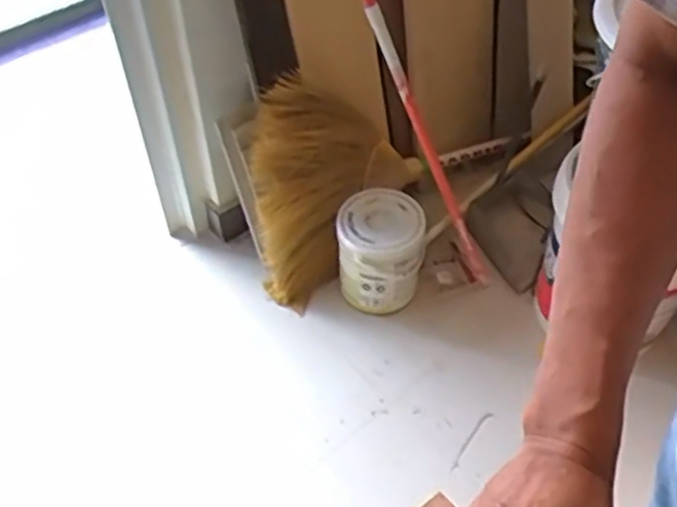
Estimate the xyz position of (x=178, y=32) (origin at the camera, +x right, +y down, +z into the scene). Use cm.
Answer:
(-30.5, -42.4, 143.4)

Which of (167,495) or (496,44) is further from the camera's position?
(496,44)

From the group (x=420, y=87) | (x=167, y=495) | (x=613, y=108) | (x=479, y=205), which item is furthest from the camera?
(x=479, y=205)

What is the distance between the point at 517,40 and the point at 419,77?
1.280ft

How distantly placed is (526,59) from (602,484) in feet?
5.076

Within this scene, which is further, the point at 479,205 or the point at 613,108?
the point at 479,205

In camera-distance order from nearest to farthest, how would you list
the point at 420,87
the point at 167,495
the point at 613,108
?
the point at 613,108 → the point at 167,495 → the point at 420,87

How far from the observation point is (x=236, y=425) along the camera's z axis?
1.436 metres

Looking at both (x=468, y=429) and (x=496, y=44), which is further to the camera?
(x=496, y=44)

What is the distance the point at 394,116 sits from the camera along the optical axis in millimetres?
1632

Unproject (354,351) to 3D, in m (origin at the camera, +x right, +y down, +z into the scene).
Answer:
(0.034, 0.201, 1.515)

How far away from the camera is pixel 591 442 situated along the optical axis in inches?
16.43

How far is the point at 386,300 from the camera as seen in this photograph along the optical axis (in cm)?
154.3

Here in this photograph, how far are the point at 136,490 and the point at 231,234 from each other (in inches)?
25.08

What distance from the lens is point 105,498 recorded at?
1339mm

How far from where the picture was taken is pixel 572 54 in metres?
1.747

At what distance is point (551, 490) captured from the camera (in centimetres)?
40.6

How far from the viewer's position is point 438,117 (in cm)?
160.8

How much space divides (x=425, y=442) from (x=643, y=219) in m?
1.067

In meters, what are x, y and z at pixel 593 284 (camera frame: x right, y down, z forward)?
(0.149, 0.018, 0.425)

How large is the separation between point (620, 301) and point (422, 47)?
1149mm

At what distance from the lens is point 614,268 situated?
1.381 ft

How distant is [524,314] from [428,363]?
275 mm
